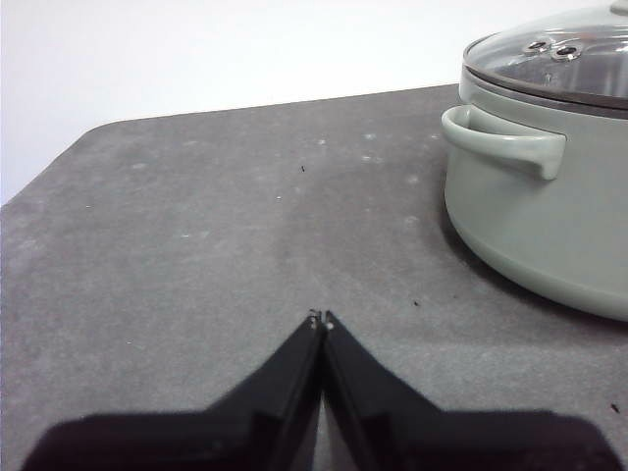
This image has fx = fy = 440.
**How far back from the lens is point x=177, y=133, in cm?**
About 67.0 cm.

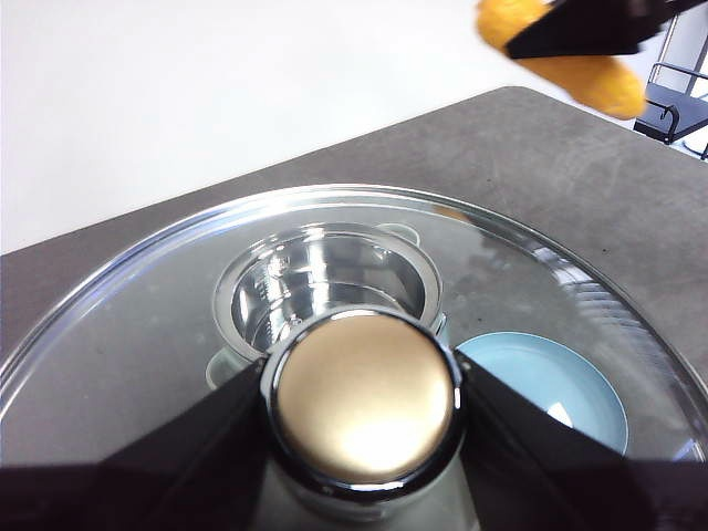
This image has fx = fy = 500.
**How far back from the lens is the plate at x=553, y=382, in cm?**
About 56.5 cm.

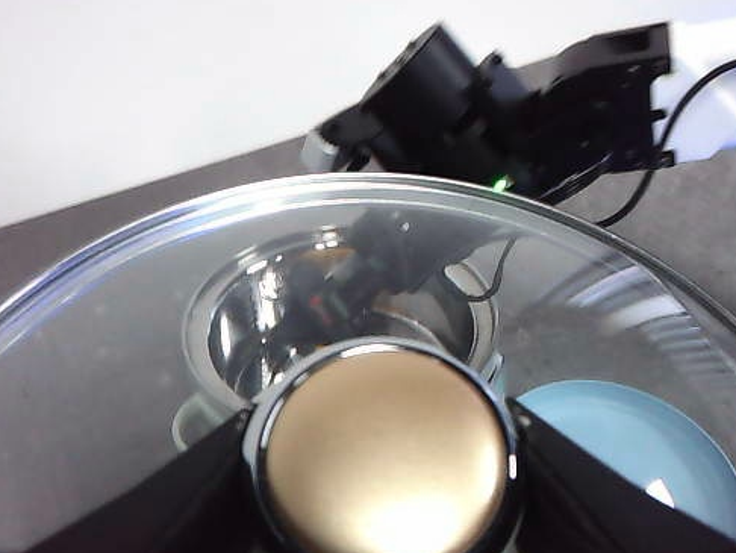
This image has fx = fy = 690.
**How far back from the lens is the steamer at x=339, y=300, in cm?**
About 19.5 cm.

